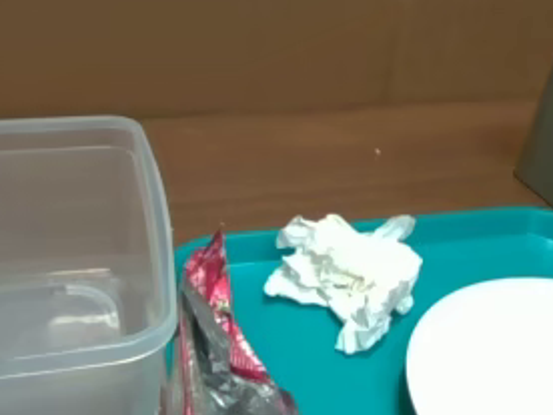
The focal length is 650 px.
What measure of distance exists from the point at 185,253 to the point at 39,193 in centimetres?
9.4

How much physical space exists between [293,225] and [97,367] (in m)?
0.203

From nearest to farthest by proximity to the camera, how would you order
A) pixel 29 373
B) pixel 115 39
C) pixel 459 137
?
pixel 29 373, pixel 115 39, pixel 459 137

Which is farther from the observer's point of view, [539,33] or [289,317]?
[539,33]

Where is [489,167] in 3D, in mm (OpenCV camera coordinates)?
(181, -34, 565)

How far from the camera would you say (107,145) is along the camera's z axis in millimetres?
344

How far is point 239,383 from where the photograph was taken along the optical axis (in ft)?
0.975

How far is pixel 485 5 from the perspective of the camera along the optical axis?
0.649m

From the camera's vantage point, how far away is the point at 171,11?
1.860 ft

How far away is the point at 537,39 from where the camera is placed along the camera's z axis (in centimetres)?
68.4

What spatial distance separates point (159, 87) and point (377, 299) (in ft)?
1.080

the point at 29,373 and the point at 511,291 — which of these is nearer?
the point at 29,373

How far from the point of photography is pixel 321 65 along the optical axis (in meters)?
0.632

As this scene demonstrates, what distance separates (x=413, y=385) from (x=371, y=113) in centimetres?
38.8

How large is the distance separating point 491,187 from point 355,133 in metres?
0.135

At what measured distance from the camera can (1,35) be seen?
539 mm

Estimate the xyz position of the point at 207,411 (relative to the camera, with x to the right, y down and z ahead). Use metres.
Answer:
(-0.030, 0.089, 0.281)

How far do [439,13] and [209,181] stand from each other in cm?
29.8

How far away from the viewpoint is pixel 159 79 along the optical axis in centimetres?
59.5

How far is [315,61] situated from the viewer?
0.628 meters

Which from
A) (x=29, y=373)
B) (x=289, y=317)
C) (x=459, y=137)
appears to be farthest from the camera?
(x=459, y=137)

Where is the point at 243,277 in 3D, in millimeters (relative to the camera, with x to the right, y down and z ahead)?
(-21, 43, 400)

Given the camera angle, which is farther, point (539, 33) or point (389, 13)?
point (539, 33)
